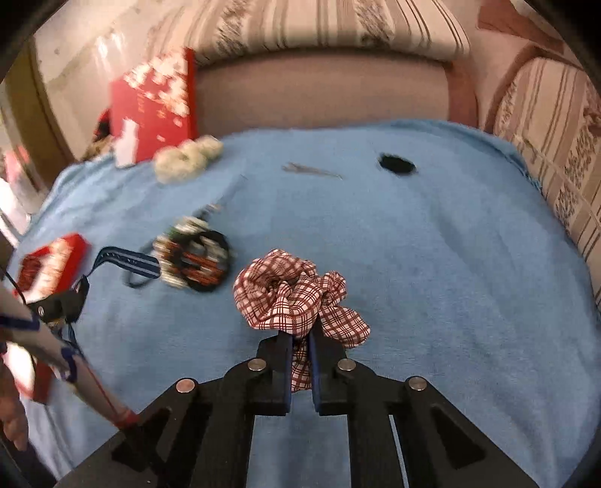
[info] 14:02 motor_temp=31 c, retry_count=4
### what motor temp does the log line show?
31 c

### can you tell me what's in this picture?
a black gripper is holding a red and white checked scrunchie over a blue cloth on a couch, with hair ties, a red box and other small items around it.

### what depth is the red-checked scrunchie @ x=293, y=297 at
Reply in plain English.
About 0.11 metres from the camera.

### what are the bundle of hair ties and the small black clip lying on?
the blue cloth

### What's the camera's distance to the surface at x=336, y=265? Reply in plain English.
Estimated at 0.19 metres.

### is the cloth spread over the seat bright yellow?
no, it's blue

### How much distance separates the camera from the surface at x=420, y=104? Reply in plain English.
The depth is 0.35 metres.

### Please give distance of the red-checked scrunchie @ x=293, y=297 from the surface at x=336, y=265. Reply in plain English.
roughly 0.09 metres

